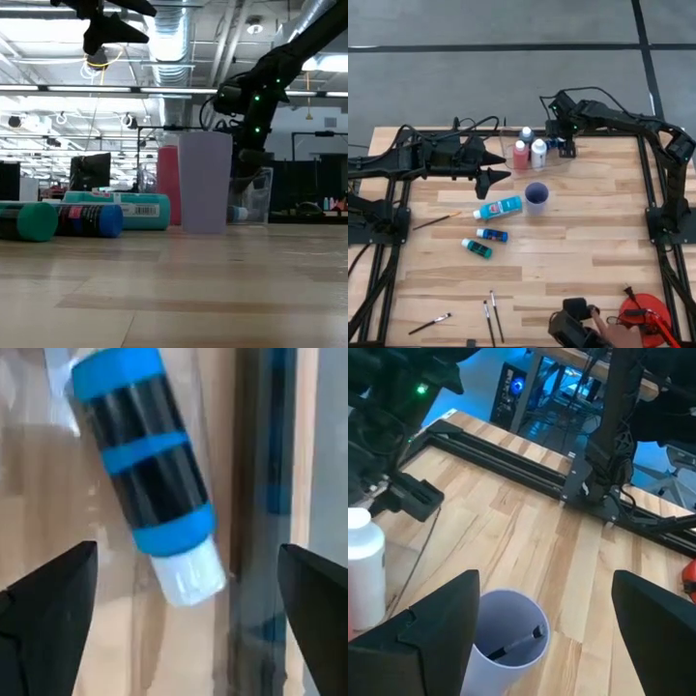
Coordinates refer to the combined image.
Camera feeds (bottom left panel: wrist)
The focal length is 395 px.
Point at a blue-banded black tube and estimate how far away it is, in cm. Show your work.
Pixel: (145, 469)
Edges: (114, 488), (195, 460)
Apparent size = sqrt((195 - 114)**2 + (488 - 460)**2) = 86 px
Physical size ~ 3.2 cm
Distance = focal length * physical size / apparent size = 395 * 3.2 / 86 = 14.7 cm
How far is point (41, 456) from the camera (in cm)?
16.1
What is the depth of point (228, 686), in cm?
19.5
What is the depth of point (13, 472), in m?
0.158
